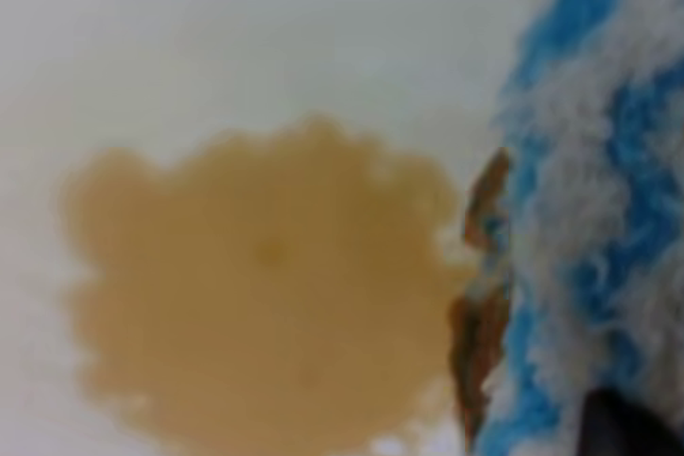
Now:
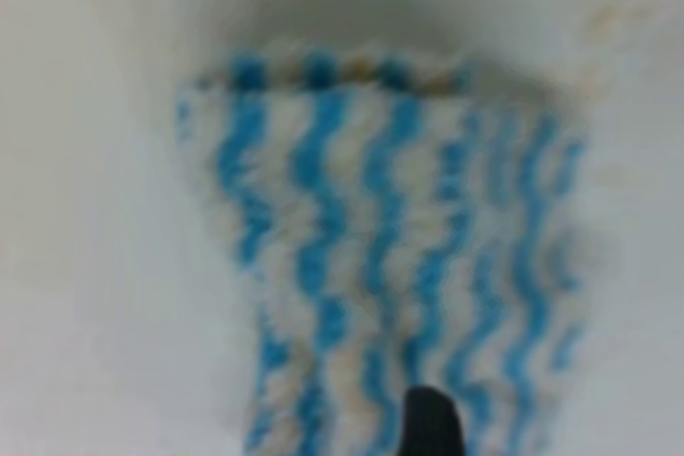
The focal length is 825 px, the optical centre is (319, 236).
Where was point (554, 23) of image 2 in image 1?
out of view
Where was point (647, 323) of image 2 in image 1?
out of view
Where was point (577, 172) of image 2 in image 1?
out of view
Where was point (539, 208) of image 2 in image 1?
out of view
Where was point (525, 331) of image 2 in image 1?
out of view
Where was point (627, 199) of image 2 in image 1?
out of view
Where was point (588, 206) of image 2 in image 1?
out of view
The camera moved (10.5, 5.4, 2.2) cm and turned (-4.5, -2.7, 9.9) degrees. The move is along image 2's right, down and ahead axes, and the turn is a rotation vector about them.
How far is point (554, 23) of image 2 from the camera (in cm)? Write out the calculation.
Match in image 1: out of view, so can't triangulate
Depth by eye ≈ 18.9 cm
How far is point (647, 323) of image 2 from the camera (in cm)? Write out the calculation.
Match in image 1: out of view, so can't triangulate
Depth by eye ≈ 21.2 cm
